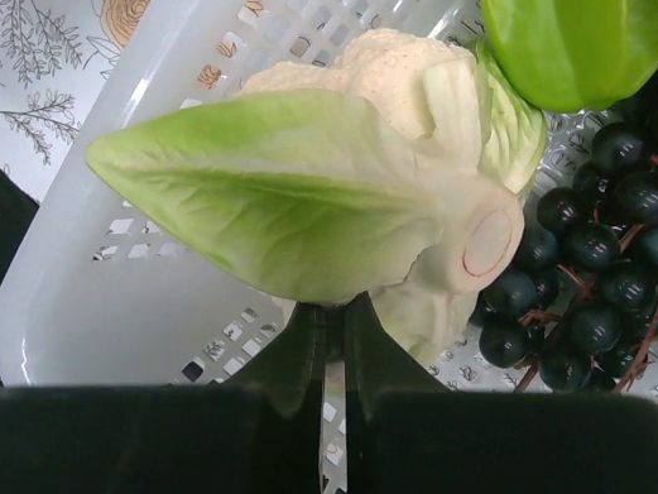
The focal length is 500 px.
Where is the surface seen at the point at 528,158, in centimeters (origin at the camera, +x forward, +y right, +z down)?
(15.6, 6.4, -2.8)

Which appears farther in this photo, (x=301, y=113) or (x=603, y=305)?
(x=603, y=305)

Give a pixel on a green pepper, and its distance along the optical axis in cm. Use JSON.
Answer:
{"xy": [570, 4], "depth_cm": 14.0}

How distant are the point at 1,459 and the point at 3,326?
0.420 feet

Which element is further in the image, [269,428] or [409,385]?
[409,385]

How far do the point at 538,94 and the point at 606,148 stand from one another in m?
0.034

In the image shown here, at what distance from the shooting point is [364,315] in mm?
117

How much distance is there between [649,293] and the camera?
0.166 m

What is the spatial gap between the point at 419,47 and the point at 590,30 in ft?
0.172

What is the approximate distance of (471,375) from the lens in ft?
0.727

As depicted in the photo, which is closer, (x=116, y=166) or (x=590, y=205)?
(x=116, y=166)

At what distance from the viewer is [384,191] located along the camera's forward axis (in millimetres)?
112

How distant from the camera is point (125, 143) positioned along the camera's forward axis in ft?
0.344

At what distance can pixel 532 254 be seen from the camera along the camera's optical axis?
0.179 metres

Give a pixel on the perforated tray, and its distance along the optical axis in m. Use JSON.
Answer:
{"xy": [102, 295], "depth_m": 0.152}

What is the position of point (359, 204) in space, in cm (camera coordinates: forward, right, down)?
(11.2, 0.7, -1.0)

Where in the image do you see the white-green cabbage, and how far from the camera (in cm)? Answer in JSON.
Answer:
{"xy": [318, 181], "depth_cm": 10.7}

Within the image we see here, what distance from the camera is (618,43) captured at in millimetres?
136

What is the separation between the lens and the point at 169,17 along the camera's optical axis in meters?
0.117

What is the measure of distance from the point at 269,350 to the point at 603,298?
5.22 inches
